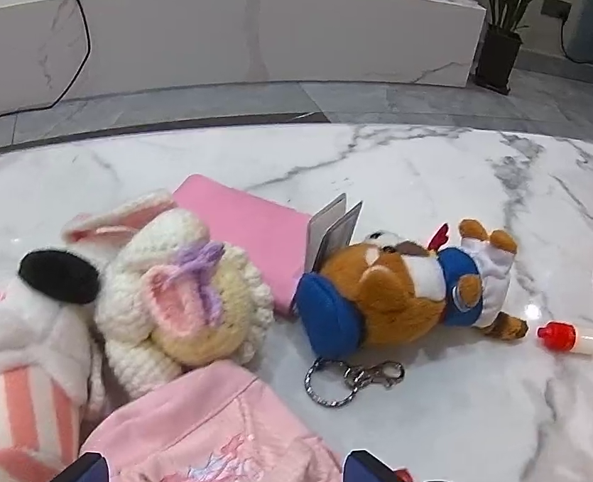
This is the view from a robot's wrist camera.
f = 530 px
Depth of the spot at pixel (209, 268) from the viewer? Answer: The spot at pixel (209, 268) sits 21.8 cm from the camera.
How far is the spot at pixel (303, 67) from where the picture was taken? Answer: The camera's distance to the spot at pixel (303, 67) comes out to 150.7 cm.
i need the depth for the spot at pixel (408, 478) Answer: From the look of it, the spot at pixel (408, 478) is 22.7 cm from the camera.
